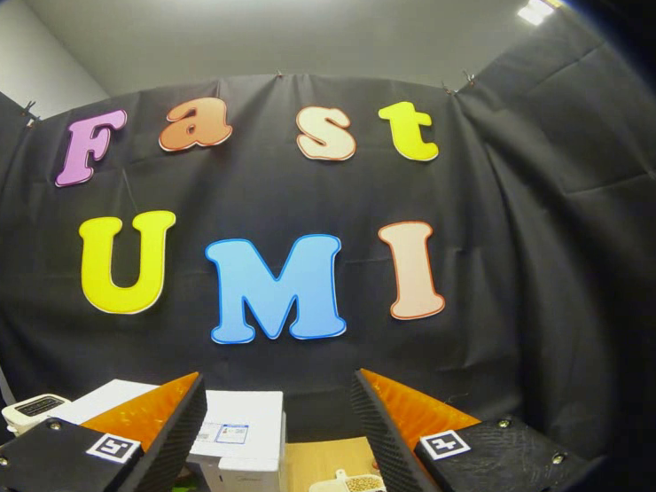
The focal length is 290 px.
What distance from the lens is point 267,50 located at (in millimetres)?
1448

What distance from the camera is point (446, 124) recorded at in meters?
0.884

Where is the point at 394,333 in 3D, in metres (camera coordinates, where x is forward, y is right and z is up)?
(0.714, 0.184, -0.261)

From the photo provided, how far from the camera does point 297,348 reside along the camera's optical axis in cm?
66.9

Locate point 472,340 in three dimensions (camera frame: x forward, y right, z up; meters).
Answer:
(0.707, 0.435, -0.299)

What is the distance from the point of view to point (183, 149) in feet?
2.224

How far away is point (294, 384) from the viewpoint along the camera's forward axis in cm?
64.0

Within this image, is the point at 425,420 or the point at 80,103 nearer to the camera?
the point at 425,420

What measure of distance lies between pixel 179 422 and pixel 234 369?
62.9 centimetres

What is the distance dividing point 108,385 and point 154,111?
90.0 cm

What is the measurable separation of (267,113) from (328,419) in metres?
1.020

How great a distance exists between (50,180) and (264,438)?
1013 millimetres

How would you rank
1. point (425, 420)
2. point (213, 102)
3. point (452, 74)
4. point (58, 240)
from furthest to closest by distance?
point (452, 74) → point (213, 102) → point (58, 240) → point (425, 420)

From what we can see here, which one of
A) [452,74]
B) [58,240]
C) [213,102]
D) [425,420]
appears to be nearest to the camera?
[425,420]

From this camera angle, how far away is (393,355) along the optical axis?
0.697m

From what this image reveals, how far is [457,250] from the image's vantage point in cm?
78.4

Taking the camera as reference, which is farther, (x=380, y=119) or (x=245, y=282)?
(x=380, y=119)

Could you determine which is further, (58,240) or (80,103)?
(80,103)

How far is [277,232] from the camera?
0.723m

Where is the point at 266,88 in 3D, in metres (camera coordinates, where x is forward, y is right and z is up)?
(0.789, -0.175, 0.596)

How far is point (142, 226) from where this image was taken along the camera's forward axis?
61.3 centimetres

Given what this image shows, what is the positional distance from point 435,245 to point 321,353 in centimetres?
46.6

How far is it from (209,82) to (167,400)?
1015mm
